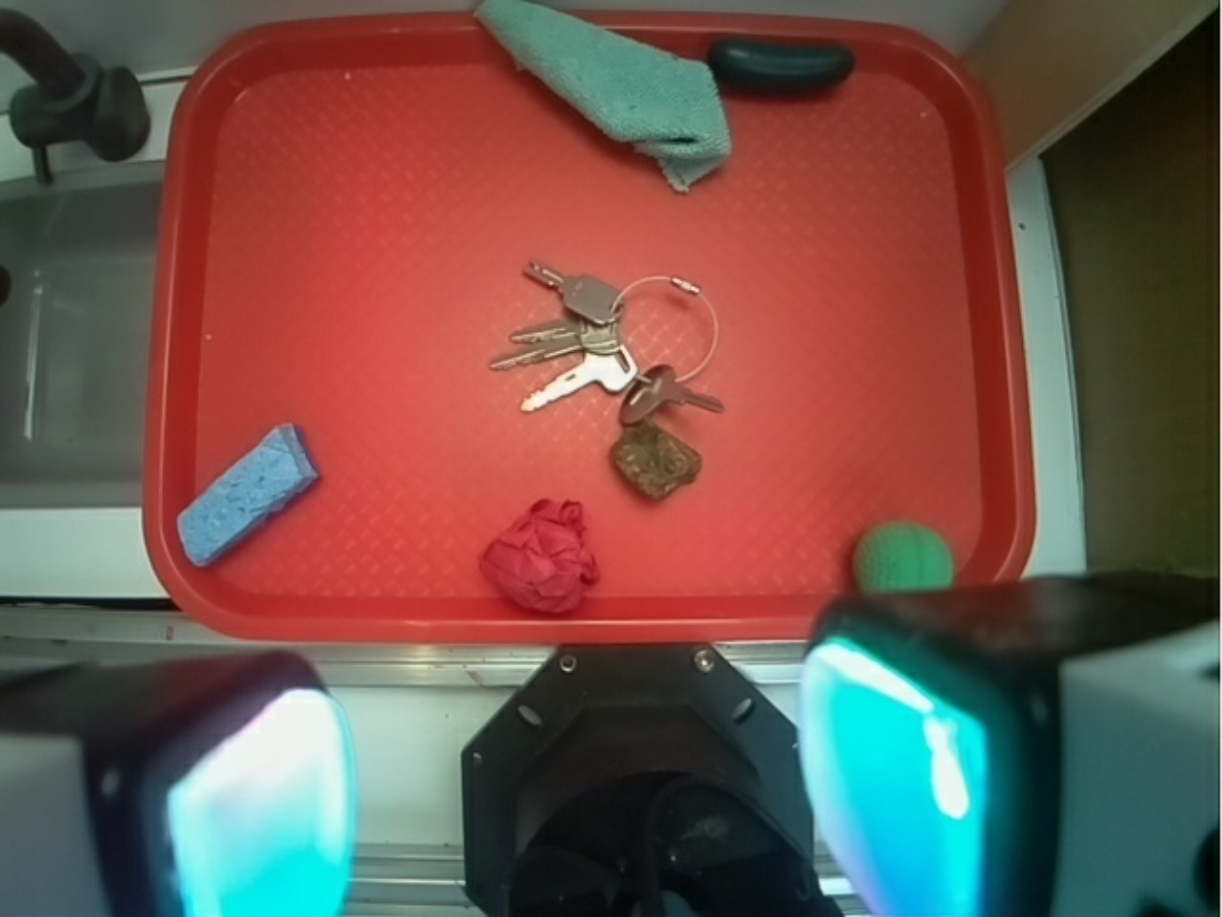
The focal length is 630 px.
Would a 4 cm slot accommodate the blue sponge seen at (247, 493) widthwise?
yes
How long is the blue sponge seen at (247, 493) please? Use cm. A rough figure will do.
7 cm
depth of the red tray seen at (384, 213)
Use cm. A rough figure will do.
31 cm
